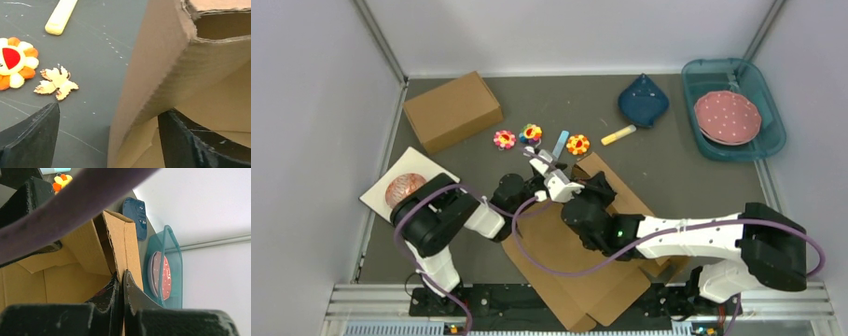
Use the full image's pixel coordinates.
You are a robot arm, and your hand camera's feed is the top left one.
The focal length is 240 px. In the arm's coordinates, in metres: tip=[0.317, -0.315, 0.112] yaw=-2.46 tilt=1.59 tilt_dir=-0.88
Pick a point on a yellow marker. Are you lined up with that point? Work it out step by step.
Yellow marker: pixel (63, 7)
Spot straight below the gripper: (96, 165)
Offset right in the picture ≈ -0.058 m
Offset up in the picture ≈ 0.213 m
Picture right, in the arm's axes = (cos(yaw), sin(yaw)) = (cos(-2.46), sin(-2.46)) = (-0.777, -0.630)
Picture up, in the arm's axes = (-sin(yaw), cos(yaw)) = (0.630, -0.777)
Move = offset right · picture right + offset up · picture up = -0.058 · (-0.777, -0.630) + 0.213 · (0.630, -0.777) = (0.179, -0.129) m
New position = tip + move = (0.317, -0.315) + (0.179, -0.129) = (0.496, -0.444) m
Distance to move = √(0.179² + (-0.129)²) = 0.221 m
Lined up (within 0.02 m)? 0.221 ≥ 0.02, so no
